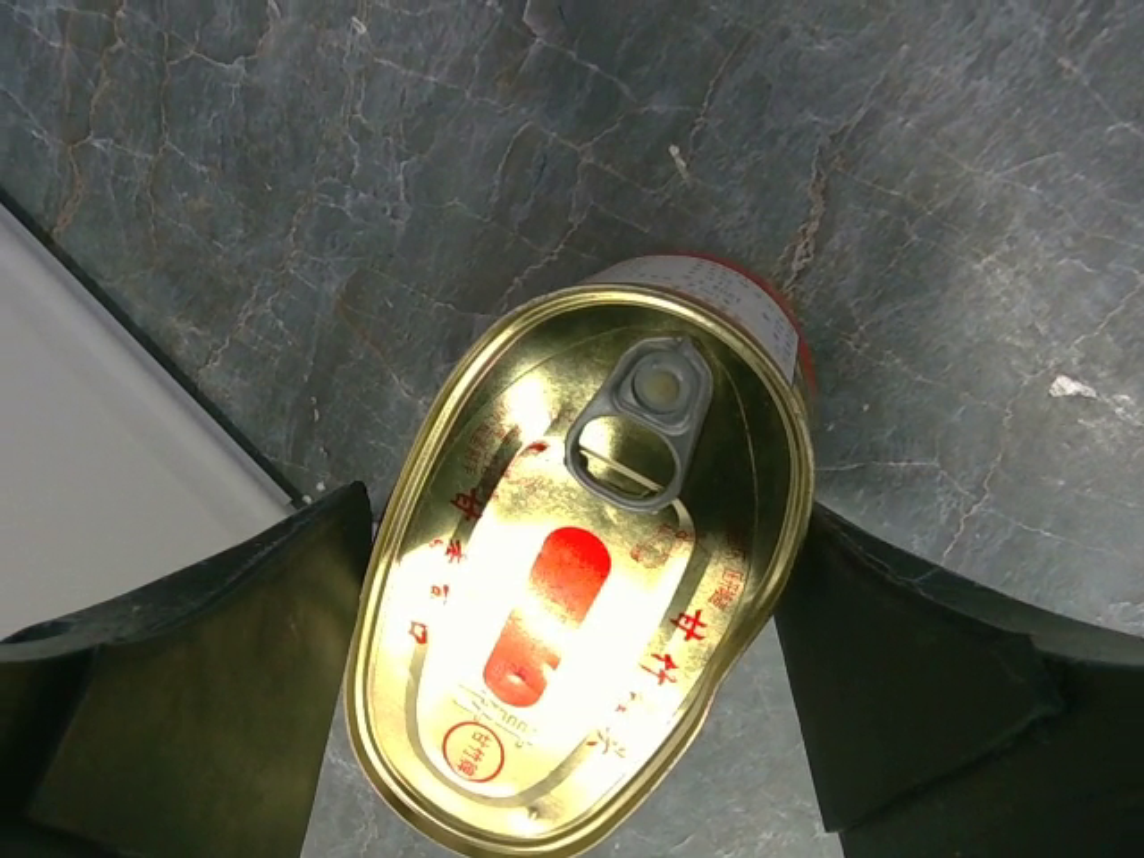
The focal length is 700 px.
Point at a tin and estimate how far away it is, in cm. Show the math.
Location: (594, 528)
Endpoints: (401, 476), (758, 629)
Size in the image = sqrt((758 - 401)^2 + (629 - 476)^2) = 388 px
True size: about 7.0 cm
Distance = focal length * true size / size in the image = 700 * 7.0 / 388 = 12.6 cm
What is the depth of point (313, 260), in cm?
16.8
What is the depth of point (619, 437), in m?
0.11
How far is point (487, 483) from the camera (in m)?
0.12
